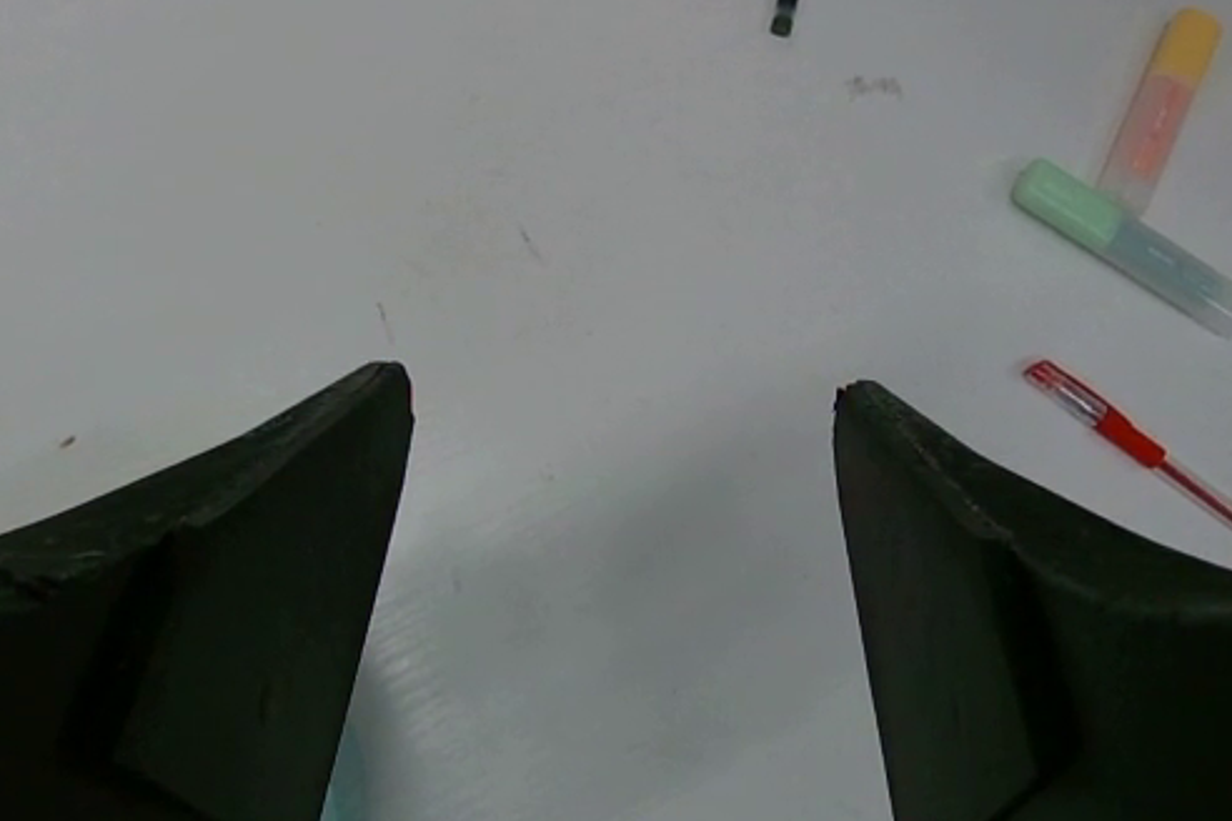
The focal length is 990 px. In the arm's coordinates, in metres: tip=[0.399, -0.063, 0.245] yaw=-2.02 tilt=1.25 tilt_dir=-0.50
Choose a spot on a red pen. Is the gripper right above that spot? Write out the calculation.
Red pen: pixel (1083, 401)
Spot straight below the gripper: (546, 549)
Error right in the image ≈ 0.220 m
Error up in the image ≈ 0.064 m
Image right, in the arm's axes = (cos(yaw), sin(yaw)) = (cos(-2.02), sin(-2.02)) = (-0.434, -0.901)
Image up, in the arm's axes = (-sin(yaw), cos(yaw)) = (0.901, -0.434)
Move = error right × image right + error up × image up = 0.220 × (-0.434, -0.901) + 0.064 × (0.901, -0.434) = (-0.038, -0.226) m
New position = tip + move = (0.399, -0.063) + (-0.038, -0.226) = (0.361, -0.289) m
Length of the move = √((-0.038)² + (-0.226)²) = 0.229 m
Lined up (within 0.02 m)? 0.229 ≥ 0.02, so no
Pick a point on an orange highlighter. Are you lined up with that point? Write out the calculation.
Orange highlighter: pixel (1188, 48)
Spot straight below the gripper: (546, 549)
Error right in the image ≈ 0.293 m
Error up in the image ≈ 0.236 m
Image right, in the arm's axes = (cos(yaw), sin(yaw)) = (cos(-2.02), sin(-2.02)) = (-0.434, -0.901)
Image up, in the arm's axes = (-sin(yaw), cos(yaw)) = (0.901, -0.434)
Move = error right × image right + error up × image up = 0.293 × (-0.434, -0.901) + 0.236 × (0.901, -0.434) = (0.085, -0.366) m
New position = tip + move = (0.399, -0.063) + (0.085, -0.366) = (0.484, -0.429) m
Length of the move = √(0.085² + (-0.366)²) = 0.376 m
Lined up (within 0.02 m)? 0.376 ≥ 0.02, so no
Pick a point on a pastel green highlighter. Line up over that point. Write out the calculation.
Pastel green highlighter: pixel (1047, 193)
Spot straight below the gripper: (546, 549)
Error right in the image ≈ 0.209 m
Error up in the image ≈ 0.153 m
Image right, in the arm's axes = (cos(yaw), sin(yaw)) = (cos(-2.02), sin(-2.02)) = (-0.434, -0.901)
Image up, in the arm's axes = (-sin(yaw), cos(yaw)) = (0.901, -0.434)
Move = error right × image right + error up × image up = 0.209 × (-0.434, -0.901) + 0.153 × (0.901, -0.434) = (0.047, -0.255) m
New position = tip + move = (0.399, -0.063) + (0.047, -0.255) = (0.446, -0.318) m
Length of the move = √(0.047² + (-0.255)²) = 0.259 m
Already lined up (within 0.02 m)? 0.259 ≥ 0.02, so no
